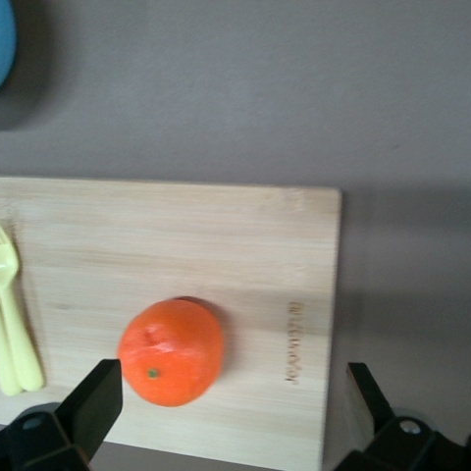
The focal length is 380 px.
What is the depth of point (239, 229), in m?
0.280
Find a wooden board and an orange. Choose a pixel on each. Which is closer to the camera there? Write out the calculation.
Wooden board: pixel (108, 249), depth ≈ 30.2 cm
Orange: pixel (171, 345), depth ≈ 25.2 cm
Comparison: 25.2 < 30.2
Answer: orange
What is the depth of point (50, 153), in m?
0.303
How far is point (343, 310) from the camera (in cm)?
29.3
